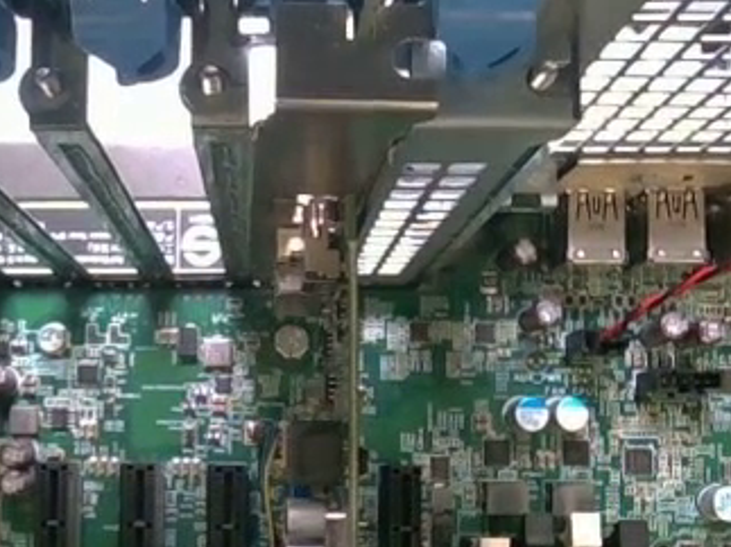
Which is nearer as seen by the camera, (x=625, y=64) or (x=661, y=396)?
(x=625, y=64)

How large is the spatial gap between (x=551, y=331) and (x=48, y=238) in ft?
0.395

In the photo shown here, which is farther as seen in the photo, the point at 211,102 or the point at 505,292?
the point at 505,292

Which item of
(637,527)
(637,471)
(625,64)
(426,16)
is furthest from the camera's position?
(637,471)

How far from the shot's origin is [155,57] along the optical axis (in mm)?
104

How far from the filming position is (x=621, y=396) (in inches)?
8.80

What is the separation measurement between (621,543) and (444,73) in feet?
0.417

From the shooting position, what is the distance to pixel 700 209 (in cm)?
21.7

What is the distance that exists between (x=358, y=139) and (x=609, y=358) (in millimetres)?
126

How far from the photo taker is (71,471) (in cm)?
20.3

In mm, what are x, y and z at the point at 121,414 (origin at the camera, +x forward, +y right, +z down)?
(210, -59, 34)

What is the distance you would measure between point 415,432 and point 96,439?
78 millimetres

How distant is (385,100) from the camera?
0.370 feet

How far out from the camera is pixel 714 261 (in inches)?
8.67

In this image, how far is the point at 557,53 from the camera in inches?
4.60

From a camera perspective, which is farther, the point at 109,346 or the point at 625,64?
the point at 109,346

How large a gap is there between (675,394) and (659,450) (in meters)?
0.014

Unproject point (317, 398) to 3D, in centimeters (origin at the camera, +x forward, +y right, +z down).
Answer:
(21.6, -1.2, 3.0)

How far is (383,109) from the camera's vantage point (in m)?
0.112

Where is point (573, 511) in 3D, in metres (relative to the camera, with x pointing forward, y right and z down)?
(0.215, 0.049, 0.057)

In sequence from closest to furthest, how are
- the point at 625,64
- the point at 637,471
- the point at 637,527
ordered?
the point at 625,64 → the point at 637,527 → the point at 637,471

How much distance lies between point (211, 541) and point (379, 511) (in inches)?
1.59

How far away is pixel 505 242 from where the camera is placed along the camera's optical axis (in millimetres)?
222
